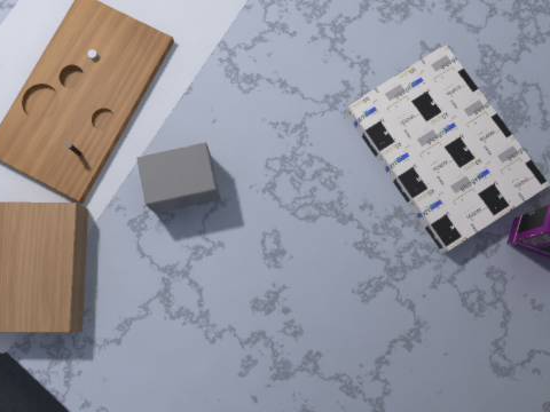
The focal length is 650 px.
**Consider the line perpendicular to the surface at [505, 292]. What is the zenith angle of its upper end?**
0°

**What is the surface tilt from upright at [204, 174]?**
90°

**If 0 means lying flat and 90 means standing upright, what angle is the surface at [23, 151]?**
0°

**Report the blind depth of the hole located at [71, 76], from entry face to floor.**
1 centimeter

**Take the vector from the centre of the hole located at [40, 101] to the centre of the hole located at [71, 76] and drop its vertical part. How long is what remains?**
4 centimeters

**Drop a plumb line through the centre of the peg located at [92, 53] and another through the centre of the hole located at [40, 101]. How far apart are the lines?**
7 centimeters

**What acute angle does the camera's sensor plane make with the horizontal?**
10°

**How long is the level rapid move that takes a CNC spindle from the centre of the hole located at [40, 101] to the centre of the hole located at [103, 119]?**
7 centimeters

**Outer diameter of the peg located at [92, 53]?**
1 centimeter

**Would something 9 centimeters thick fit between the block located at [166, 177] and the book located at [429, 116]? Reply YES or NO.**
YES

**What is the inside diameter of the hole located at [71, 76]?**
3 centimeters

